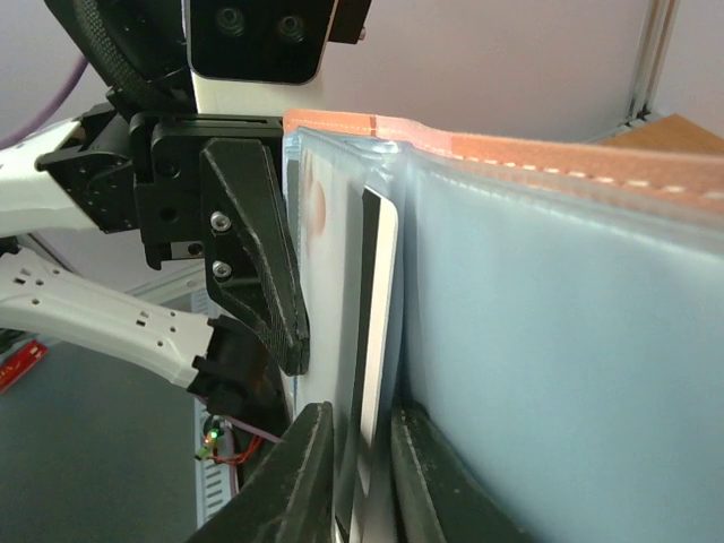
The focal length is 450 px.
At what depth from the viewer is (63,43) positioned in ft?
1.66

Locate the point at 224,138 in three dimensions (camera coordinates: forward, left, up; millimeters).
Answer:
(149, 45, 44)

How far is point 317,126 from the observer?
120 millimetres

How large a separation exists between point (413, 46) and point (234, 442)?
1.883ft

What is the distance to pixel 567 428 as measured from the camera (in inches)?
2.38

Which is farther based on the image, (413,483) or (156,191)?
(156,191)

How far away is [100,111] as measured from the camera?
0.28 m

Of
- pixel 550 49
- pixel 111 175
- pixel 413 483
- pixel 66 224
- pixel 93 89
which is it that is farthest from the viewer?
pixel 550 49

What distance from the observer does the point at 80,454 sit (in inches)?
22.60

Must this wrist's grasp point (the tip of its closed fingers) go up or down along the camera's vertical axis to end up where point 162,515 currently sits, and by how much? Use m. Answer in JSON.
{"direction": "down", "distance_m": 0.245}

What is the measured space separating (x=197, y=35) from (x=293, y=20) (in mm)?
30

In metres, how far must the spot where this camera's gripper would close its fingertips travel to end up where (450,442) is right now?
0.02

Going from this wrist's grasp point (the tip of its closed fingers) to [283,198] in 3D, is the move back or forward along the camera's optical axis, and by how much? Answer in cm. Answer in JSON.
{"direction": "forward", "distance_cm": 4.6}

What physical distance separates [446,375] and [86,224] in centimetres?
27.5

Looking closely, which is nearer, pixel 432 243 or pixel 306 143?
pixel 432 243

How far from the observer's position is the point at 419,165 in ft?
0.26

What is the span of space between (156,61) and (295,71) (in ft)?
0.30

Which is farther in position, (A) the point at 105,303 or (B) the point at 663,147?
(B) the point at 663,147

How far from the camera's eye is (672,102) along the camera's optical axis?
746 mm

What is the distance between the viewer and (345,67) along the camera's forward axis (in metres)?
0.62

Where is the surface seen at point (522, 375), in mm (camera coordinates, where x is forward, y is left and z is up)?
(66, -24, -16)

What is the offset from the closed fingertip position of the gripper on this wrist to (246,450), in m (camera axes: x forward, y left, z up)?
(0.415, 0.131, -0.177)

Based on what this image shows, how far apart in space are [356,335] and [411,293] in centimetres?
1.5

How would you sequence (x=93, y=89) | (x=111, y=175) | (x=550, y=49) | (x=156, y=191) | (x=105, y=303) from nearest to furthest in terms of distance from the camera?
1. (x=156, y=191)
2. (x=111, y=175)
3. (x=105, y=303)
4. (x=93, y=89)
5. (x=550, y=49)

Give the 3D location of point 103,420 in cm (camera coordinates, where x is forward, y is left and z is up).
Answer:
(60.1, 34.8, -20.7)

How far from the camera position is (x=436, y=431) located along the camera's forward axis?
0.08 m

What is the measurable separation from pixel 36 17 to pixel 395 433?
62.0 cm
